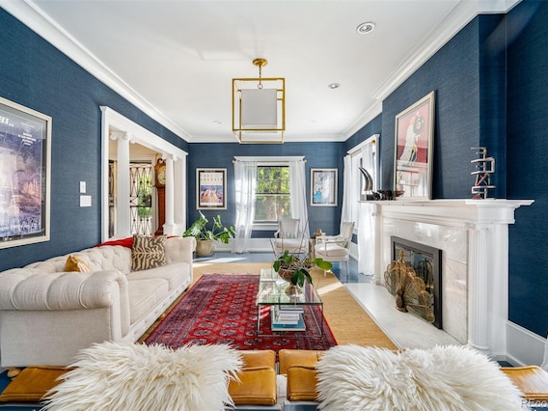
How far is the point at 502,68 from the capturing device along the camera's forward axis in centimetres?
231

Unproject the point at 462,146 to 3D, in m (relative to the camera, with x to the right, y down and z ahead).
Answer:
(1.66, -0.52, 2.52)

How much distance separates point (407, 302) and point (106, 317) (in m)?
2.91

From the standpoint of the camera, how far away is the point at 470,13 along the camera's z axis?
235cm

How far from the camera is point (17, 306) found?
76.0 inches

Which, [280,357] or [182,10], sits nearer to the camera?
[280,357]

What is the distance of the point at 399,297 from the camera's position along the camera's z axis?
10.5 ft

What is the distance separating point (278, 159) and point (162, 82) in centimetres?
357

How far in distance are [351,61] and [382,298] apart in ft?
9.37

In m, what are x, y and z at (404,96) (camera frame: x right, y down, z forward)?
(1.62, -1.35, 3.55)

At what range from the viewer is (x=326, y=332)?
2.80 metres

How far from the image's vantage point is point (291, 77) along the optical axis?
367 cm

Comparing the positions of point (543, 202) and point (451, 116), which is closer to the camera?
point (543, 202)

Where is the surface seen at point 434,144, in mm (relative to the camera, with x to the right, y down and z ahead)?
(1633, -623, 2904)

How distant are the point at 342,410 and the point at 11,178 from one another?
2.85 m

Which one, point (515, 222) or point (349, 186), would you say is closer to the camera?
point (515, 222)

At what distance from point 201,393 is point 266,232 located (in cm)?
650

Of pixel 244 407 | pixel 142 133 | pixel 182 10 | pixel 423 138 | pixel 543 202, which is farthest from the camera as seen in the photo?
pixel 142 133

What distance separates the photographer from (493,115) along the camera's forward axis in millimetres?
2308

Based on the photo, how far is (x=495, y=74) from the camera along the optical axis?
2310 millimetres

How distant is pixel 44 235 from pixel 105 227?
96cm

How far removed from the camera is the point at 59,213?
283cm

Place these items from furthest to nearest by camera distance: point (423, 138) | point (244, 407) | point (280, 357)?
point (423, 138)
point (280, 357)
point (244, 407)
